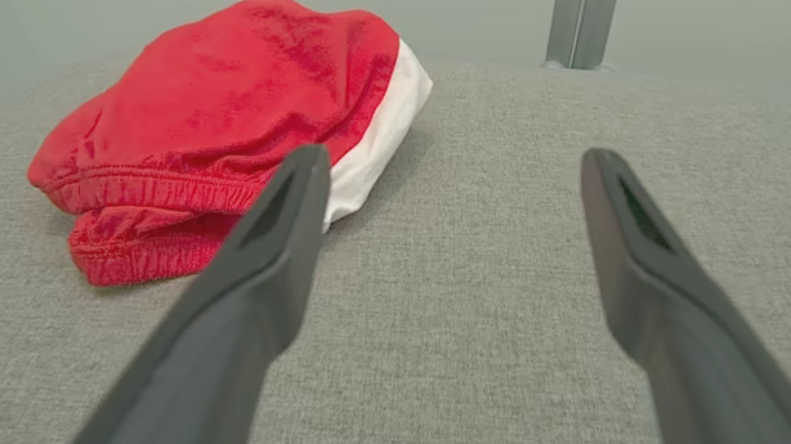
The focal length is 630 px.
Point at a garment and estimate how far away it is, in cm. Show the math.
Position in the image: (272, 79)
Opposite edges: (56, 204), (416, 60)
Size in pixels = √((416 − 56)² + (204 − 60)²) = 388 px
True size ≈ 17.6 cm
Depth = focal length × true size ÷ size in pixels = 630 × 17.6 ÷ 388 = 28.6 cm
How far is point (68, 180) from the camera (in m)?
0.260
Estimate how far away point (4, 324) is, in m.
0.237
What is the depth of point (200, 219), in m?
0.262
